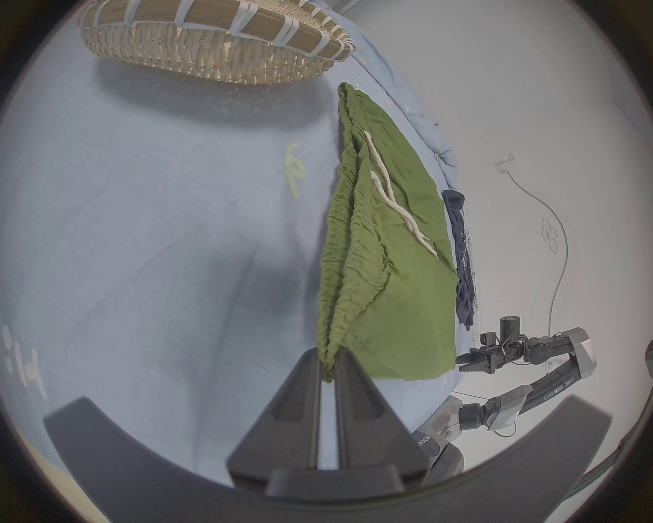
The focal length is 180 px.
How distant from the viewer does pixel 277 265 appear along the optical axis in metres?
0.114

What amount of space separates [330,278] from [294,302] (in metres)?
0.035

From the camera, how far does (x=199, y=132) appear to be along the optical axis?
0.085 m

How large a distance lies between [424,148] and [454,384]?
0.899 metres

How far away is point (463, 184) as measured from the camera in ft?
3.597

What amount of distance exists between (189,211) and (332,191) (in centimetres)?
12.1

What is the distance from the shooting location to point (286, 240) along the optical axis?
121mm

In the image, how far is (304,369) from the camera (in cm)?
7.3

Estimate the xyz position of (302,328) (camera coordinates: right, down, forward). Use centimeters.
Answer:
(-1.7, 4.7, 11.9)

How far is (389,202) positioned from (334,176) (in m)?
0.063

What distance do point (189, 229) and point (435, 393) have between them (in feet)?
1.628

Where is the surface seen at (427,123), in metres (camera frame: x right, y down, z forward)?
(0.440, -0.599, 0.573)

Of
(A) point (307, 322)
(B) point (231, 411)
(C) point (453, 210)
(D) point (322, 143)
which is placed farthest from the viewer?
(C) point (453, 210)

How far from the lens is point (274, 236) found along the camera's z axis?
11.6 cm

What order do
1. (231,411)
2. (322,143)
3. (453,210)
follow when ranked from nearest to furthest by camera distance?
(231,411) → (322,143) → (453,210)

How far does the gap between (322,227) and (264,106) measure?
0.127 metres

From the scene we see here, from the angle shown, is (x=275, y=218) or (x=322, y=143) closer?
(x=275, y=218)

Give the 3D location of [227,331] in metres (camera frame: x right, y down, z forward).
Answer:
(-0.055, 0.039, 0.087)

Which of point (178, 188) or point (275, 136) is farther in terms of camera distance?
point (275, 136)

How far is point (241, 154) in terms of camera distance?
105 millimetres

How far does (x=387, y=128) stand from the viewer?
206mm

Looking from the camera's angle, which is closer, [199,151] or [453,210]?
[199,151]

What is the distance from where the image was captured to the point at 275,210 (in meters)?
0.119
